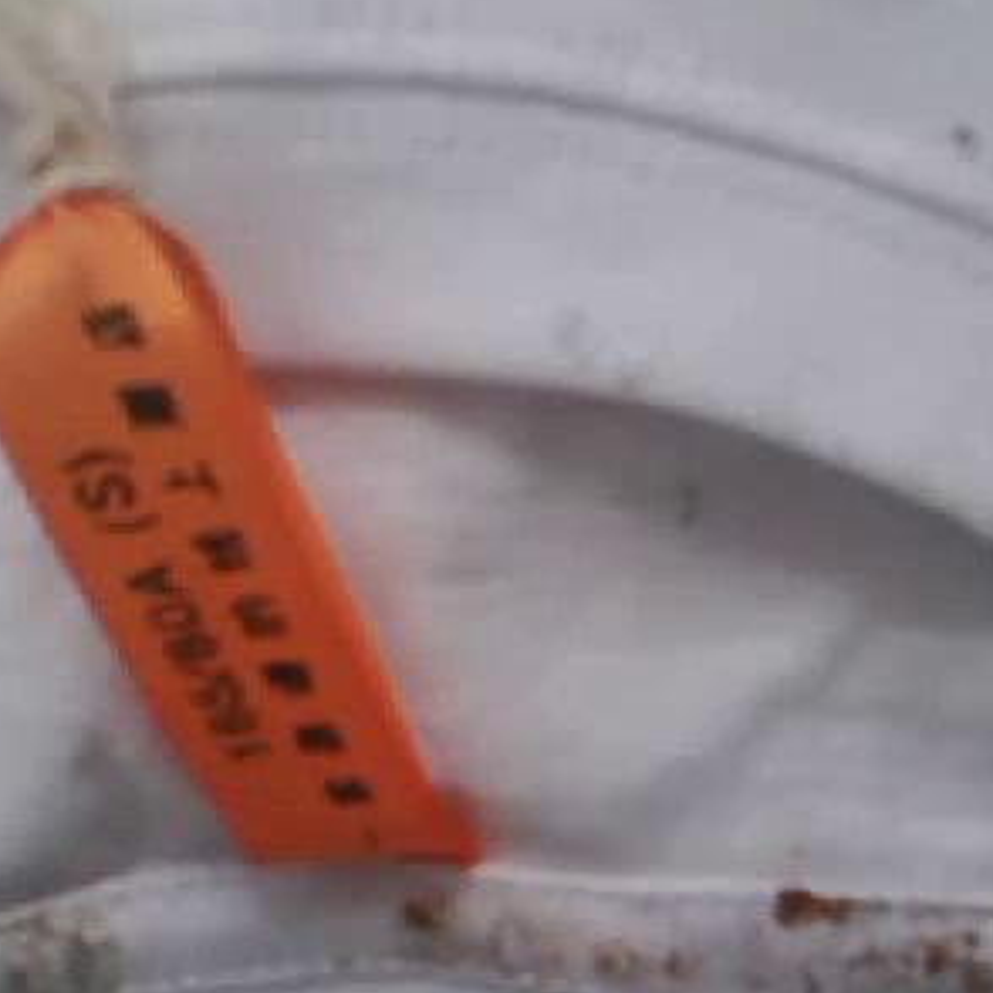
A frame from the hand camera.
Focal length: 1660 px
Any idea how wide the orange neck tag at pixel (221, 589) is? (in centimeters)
The physical width of the orange neck tag at pixel (221, 589) comes out to 1.3 cm.
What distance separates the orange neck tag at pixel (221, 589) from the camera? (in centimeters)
From where the picture was taken, the orange neck tag at pixel (221, 589) is about 9.4 cm away.
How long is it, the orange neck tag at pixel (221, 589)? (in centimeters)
The actual length of the orange neck tag at pixel (221, 589) is close to 4.4 cm.
